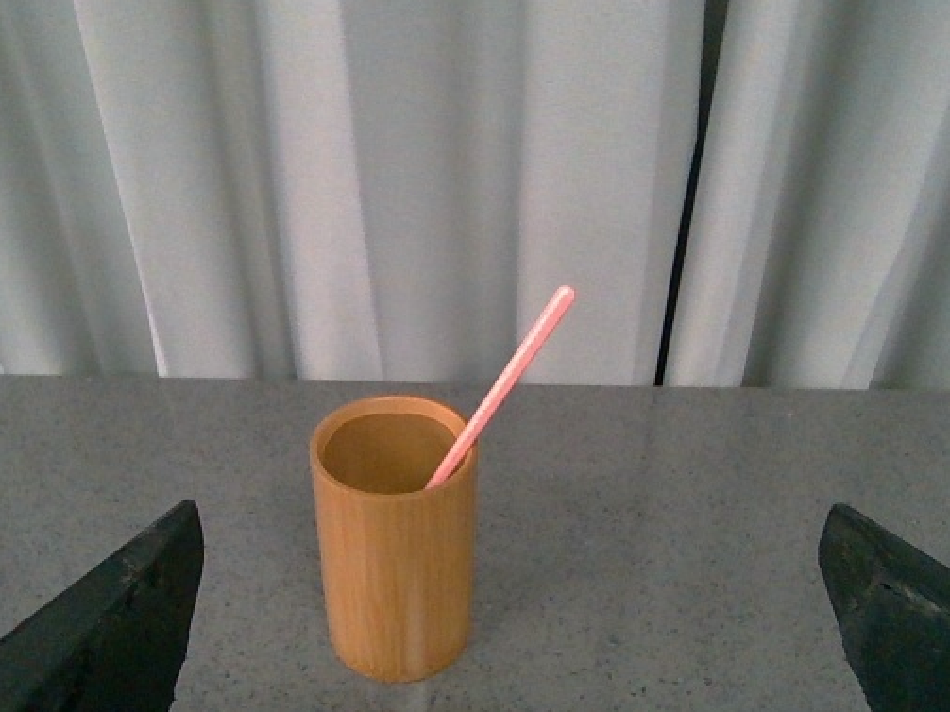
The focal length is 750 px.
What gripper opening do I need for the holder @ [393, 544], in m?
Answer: 0.074 metres
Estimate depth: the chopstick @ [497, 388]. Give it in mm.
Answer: 337 millimetres
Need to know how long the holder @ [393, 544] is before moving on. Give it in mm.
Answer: 147 millimetres
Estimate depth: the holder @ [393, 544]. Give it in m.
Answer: 0.337 metres
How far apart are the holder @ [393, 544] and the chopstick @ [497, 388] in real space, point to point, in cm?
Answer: 8.4 centimetres
